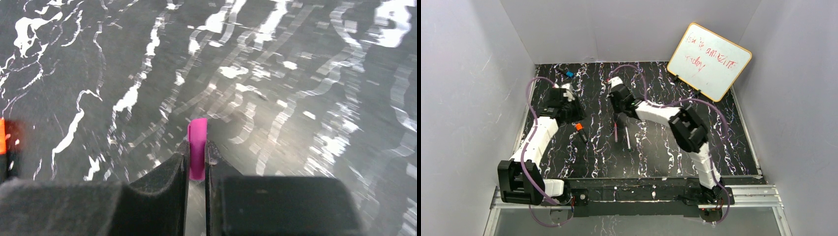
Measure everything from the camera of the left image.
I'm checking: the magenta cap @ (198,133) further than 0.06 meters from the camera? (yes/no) Yes
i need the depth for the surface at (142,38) 0.204 meters
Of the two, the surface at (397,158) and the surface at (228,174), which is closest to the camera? The surface at (228,174)
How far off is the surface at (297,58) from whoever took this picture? 0.195 meters
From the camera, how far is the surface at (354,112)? 0.191 meters
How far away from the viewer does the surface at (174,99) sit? 0.200 meters
